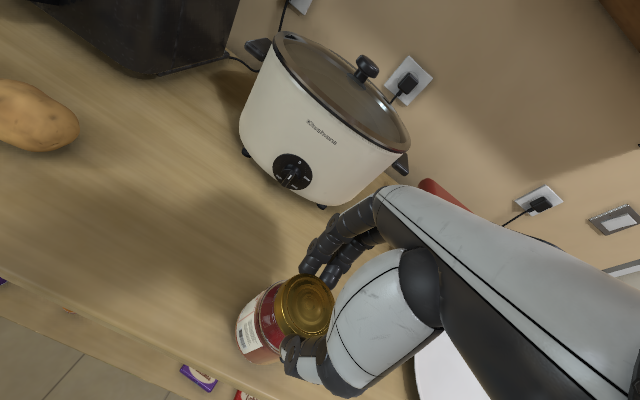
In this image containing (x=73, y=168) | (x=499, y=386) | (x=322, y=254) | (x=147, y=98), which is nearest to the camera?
(x=499, y=386)

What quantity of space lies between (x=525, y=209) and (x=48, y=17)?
1.151 m

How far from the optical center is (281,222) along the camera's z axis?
0.396m

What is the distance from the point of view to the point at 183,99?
0.432 m

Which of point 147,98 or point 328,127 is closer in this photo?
point 328,127

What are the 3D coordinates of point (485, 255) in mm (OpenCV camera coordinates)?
(55, 18, 78)

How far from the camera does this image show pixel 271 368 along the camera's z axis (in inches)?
10.50

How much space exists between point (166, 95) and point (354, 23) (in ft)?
1.448

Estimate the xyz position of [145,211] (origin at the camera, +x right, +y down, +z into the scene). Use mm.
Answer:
(-212, 14, 287)

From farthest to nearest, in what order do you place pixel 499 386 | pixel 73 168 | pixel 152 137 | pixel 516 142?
pixel 516 142, pixel 152 137, pixel 73 168, pixel 499 386

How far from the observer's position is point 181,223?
303 millimetres

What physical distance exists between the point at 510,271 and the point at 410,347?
50mm

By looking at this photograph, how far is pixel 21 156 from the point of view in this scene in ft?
0.819

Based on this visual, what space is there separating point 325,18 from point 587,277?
674mm

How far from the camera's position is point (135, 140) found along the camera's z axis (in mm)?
333

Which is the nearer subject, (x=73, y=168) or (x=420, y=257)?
(x=420, y=257)

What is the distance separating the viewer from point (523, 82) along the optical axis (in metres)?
0.542

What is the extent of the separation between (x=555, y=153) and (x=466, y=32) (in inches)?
15.55

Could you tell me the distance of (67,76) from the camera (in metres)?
0.331

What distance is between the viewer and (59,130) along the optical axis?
24.8cm

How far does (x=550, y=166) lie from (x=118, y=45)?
96.9cm

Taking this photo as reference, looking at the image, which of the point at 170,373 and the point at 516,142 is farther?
the point at 170,373

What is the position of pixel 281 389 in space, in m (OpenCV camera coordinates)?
(-0.043, 0.209, 0.261)
